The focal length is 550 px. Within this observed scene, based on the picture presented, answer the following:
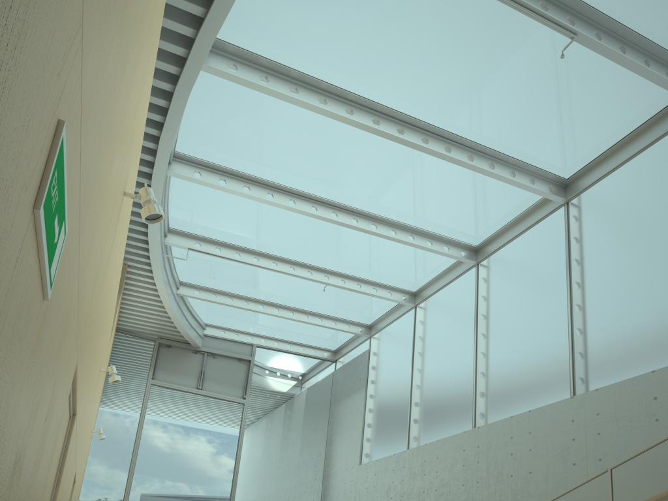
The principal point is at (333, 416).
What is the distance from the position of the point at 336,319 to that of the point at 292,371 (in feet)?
6.04

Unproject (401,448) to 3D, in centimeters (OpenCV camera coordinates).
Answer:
(113, 54, 926)

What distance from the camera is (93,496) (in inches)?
397

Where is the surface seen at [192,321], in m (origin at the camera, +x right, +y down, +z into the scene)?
(-2.80, -1.86, 10.94)

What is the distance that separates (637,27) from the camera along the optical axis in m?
4.74

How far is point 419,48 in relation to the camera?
198 inches

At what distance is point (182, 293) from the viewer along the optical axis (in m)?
9.82

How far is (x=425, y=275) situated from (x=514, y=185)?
2.76 meters

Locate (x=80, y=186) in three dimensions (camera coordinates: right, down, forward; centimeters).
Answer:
(-53, -48, 116)

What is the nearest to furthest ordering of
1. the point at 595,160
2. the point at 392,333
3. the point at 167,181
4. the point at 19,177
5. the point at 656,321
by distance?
1. the point at 19,177
2. the point at 656,321
3. the point at 595,160
4. the point at 167,181
5. the point at 392,333

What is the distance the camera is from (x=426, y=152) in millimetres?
6011

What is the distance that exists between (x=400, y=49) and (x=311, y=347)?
787cm

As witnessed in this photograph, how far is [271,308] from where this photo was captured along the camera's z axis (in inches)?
414

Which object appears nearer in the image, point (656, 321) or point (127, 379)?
point (656, 321)

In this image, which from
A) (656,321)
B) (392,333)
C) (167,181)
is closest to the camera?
(656,321)

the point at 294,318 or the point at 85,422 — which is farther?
the point at 294,318

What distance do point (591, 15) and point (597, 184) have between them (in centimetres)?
205

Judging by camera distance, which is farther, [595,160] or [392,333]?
[392,333]

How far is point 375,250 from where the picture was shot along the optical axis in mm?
8467

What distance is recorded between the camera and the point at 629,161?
599 centimetres

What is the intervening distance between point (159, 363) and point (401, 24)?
7931mm

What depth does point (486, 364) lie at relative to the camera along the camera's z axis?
758 cm

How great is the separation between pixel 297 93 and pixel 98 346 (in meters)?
3.42
